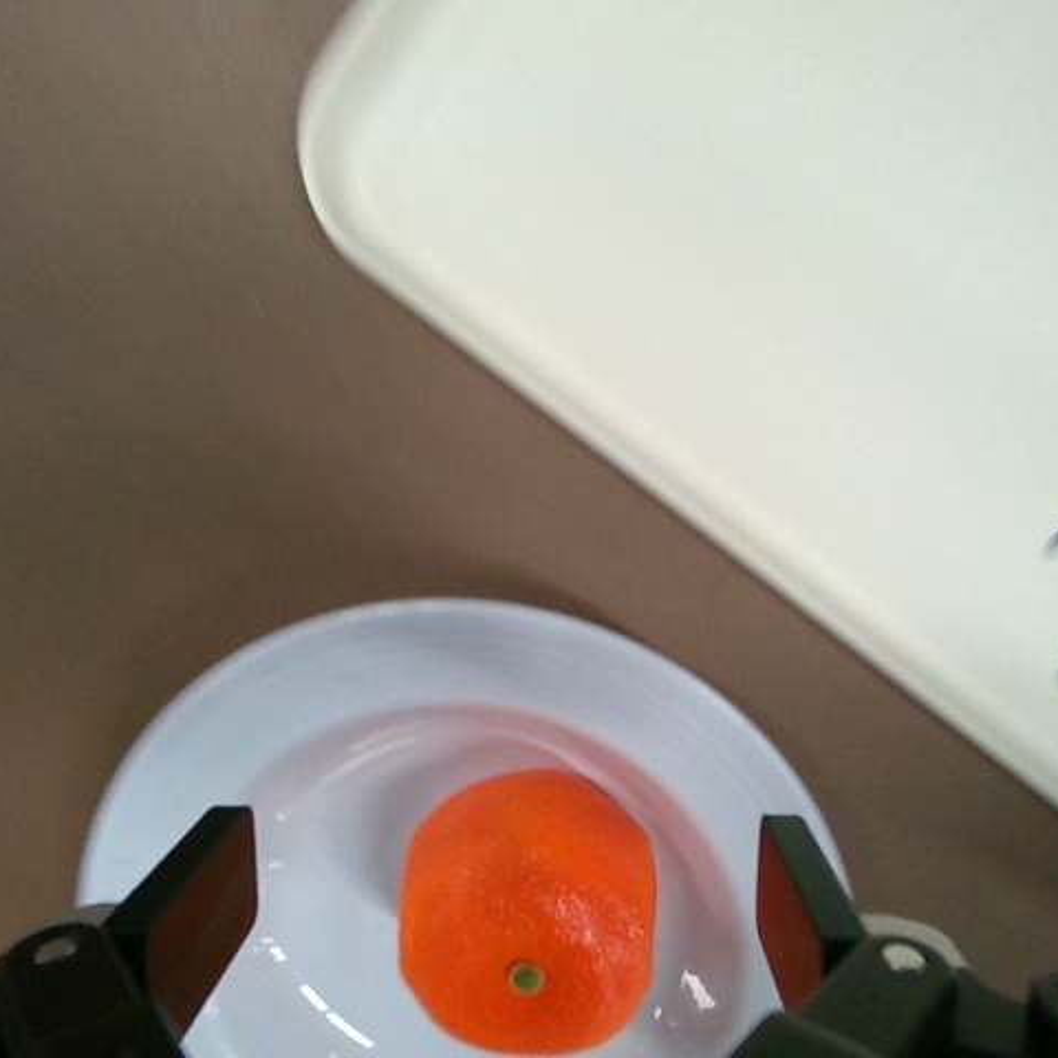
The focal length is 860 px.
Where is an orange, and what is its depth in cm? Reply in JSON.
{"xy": [527, 902], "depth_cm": 20.7}
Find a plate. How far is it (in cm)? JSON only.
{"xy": [351, 717], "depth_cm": 23.5}
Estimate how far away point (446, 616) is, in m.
0.22
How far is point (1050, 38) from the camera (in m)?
0.21
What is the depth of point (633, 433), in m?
0.24
